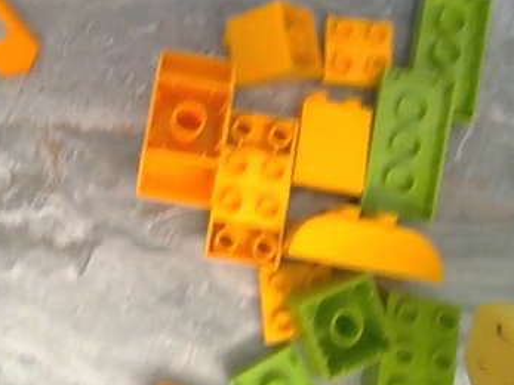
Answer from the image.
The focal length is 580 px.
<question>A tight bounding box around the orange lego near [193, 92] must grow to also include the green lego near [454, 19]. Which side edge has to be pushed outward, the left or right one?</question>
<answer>Right.</answer>
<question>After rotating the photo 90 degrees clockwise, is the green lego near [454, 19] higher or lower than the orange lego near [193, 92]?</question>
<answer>Lower.</answer>
